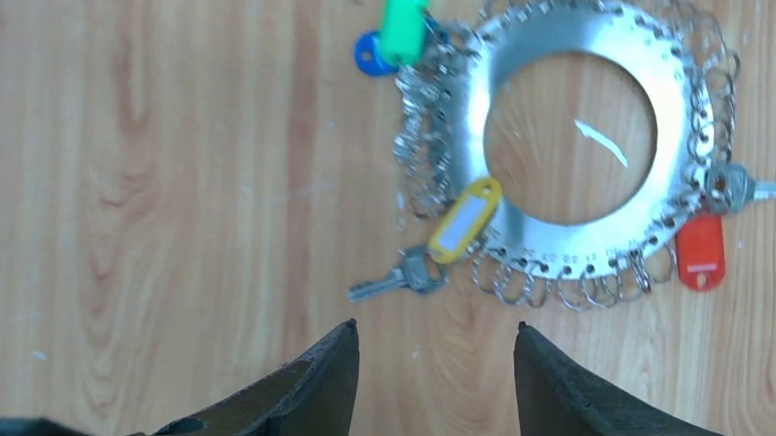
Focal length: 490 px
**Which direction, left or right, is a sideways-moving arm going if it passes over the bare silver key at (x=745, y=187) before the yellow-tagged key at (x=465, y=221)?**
left

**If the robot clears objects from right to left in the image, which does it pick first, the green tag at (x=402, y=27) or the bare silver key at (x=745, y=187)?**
the bare silver key

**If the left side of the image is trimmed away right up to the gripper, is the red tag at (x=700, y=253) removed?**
no

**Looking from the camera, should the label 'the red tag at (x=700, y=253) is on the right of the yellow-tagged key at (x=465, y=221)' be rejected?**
no

